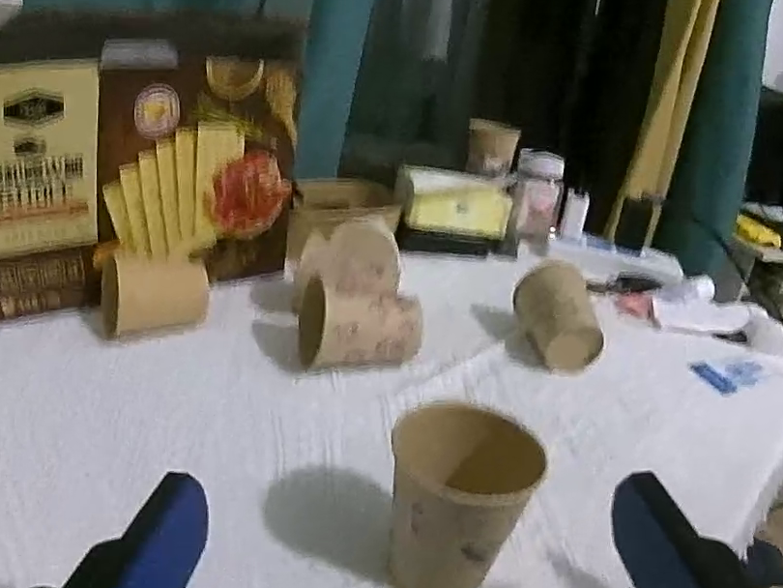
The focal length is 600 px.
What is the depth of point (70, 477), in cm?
30.3
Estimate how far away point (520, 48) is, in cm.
129.8
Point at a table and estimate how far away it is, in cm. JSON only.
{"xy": [28, 433], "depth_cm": 32.5}
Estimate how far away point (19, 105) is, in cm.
36.6
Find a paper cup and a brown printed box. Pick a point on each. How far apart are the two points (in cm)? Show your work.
Paper cup: pixel (463, 501), depth ≈ 23.6 cm
Brown printed box: pixel (125, 162), depth ≈ 44.8 cm
Offset in the image plane ≈ 33.2 cm
Depth offset = 44.8 - 23.6 = 21.2 cm
Total distance = √(offset in the image plane² + depth offset²) = √(33.2² + 21.2²) = 39.4 cm
